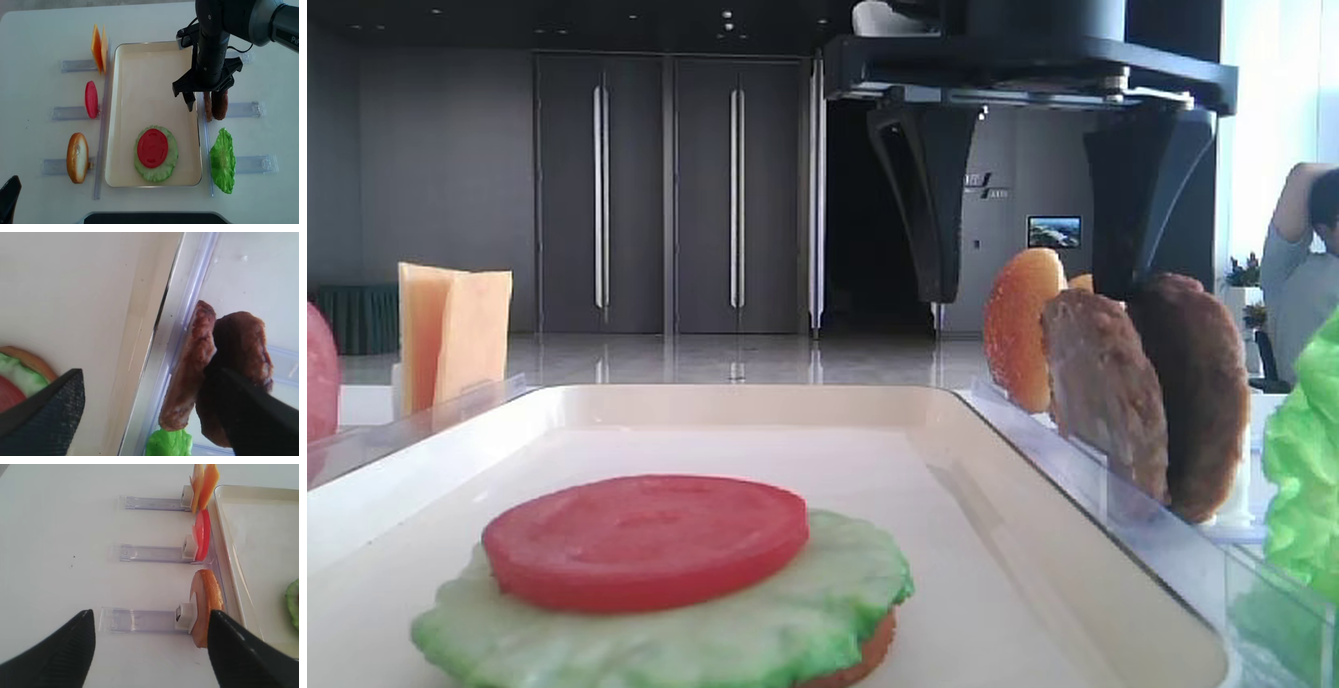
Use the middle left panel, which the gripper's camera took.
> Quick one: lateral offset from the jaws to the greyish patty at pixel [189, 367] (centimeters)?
Right 2.1 centimeters
